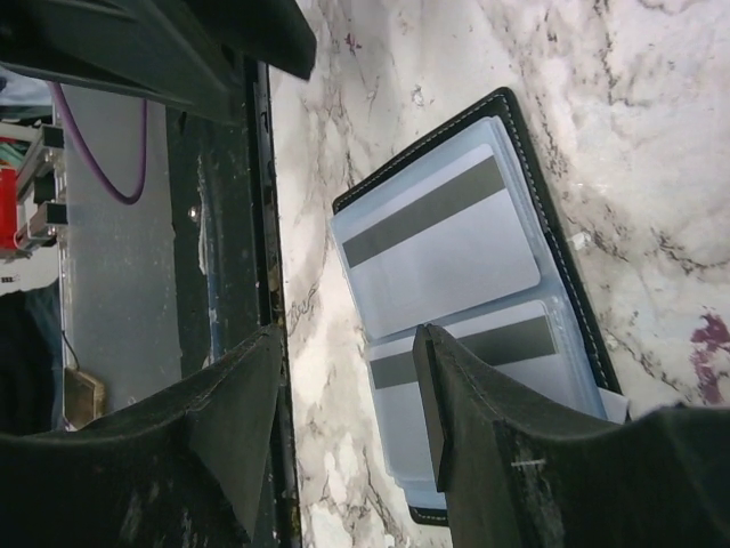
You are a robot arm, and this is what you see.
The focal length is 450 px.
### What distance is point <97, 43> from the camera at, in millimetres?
131 millimetres.

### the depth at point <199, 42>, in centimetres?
12.3 centimetres.

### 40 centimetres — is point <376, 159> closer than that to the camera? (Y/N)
Y.

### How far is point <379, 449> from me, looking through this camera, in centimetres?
21.9 centimetres.

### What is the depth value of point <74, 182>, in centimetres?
63.4 centimetres.

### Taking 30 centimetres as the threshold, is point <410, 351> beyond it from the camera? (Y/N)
N.

